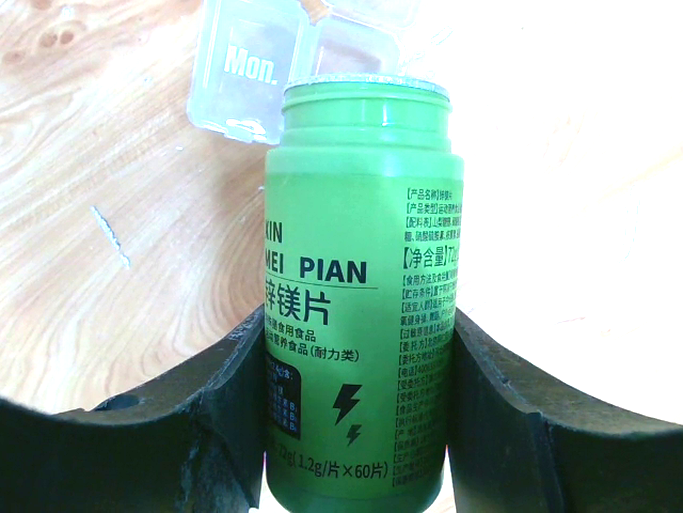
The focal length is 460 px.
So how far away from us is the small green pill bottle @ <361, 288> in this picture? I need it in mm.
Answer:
97 mm
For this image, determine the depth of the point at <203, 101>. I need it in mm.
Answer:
132 mm
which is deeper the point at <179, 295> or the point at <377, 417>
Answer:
the point at <179, 295>
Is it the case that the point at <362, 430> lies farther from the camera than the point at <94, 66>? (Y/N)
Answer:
N
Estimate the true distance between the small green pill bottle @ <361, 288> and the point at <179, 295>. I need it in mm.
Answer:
93 mm
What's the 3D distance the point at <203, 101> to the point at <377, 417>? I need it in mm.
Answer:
97 mm
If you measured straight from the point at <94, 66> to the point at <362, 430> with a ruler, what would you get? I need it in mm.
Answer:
136 mm
